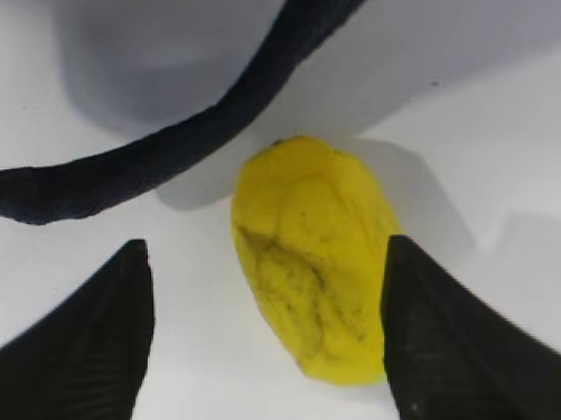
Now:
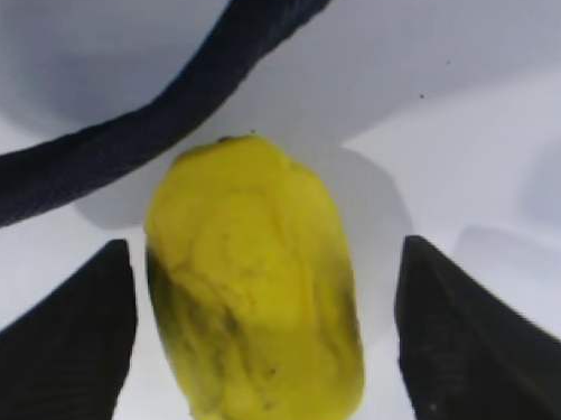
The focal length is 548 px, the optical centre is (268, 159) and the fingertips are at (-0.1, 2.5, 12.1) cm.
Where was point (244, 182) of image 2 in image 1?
[306, 171]
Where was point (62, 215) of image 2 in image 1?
[145, 201]
